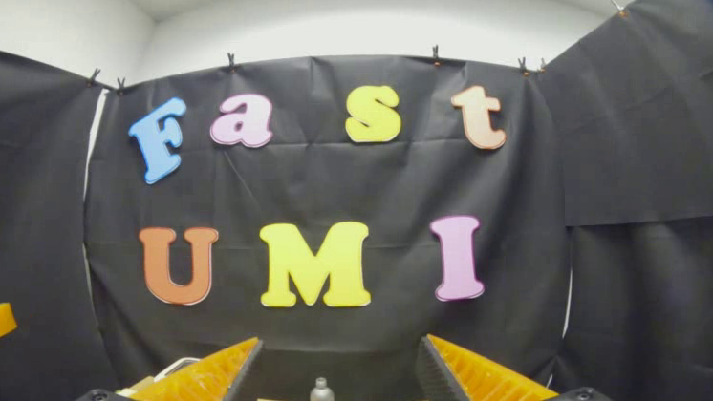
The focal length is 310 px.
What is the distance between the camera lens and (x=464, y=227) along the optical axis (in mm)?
925

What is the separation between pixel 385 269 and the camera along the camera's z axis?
2.979 ft

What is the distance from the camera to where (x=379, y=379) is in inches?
32.45

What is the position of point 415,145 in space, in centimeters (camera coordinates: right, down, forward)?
(20.0, -21.3, 101.3)

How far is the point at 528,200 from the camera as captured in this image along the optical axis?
3.085ft

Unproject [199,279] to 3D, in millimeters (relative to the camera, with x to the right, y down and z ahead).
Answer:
(-516, 287, 876)

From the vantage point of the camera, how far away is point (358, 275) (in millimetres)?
906

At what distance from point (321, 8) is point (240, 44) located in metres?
0.50

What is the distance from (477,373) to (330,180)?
0.91m

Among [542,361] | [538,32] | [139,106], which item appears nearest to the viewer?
[542,361]

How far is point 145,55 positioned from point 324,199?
4.958 ft

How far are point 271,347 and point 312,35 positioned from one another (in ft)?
4.92

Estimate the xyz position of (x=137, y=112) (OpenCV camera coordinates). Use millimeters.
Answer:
(-940, -467, 1027)

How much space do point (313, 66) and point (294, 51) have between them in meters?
0.24

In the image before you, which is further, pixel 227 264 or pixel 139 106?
pixel 139 106

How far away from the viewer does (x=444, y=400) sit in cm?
8.8

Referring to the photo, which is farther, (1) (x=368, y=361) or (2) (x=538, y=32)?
(2) (x=538, y=32)

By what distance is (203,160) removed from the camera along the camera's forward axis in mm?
985

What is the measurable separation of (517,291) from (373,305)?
0.49m

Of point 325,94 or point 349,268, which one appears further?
point 325,94

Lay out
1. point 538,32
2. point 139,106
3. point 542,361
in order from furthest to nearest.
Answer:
point 538,32 → point 139,106 → point 542,361

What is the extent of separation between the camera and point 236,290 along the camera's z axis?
2.910 feet

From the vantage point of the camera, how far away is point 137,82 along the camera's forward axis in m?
1.19
